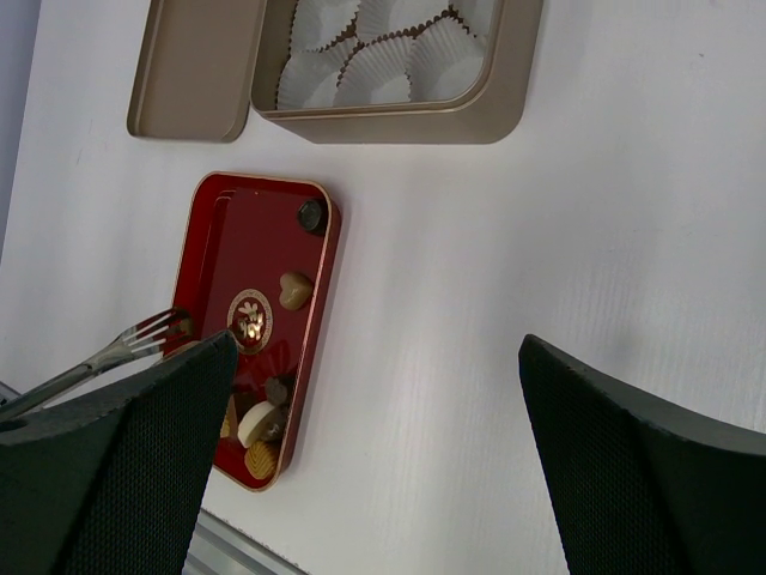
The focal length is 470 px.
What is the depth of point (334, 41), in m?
0.326
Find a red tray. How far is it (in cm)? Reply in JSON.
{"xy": [245, 238], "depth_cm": 40.5}
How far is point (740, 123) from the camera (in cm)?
22.4
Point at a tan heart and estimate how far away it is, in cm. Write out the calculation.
Pixel: (296, 286)
Endpoints: (295, 311), (297, 272)
Span in pixels = √((297 − 295)² + (311 − 272)²) = 39 px
Physical span ≈ 2.9 cm
Depth = focal length × physical span ÷ span in pixels = 470 × 2.9 ÷ 39 = 34.9 cm
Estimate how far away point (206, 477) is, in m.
0.126
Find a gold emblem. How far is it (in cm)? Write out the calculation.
Pixel: (251, 320)
Endpoints: (250, 289), (250, 353)
Span in pixels = 353 − 289 = 64 px
Physical span ≈ 5.4 cm
Depth = focal length × physical span ÷ span in pixels = 470 × 5.4 ÷ 64 = 39.7 cm
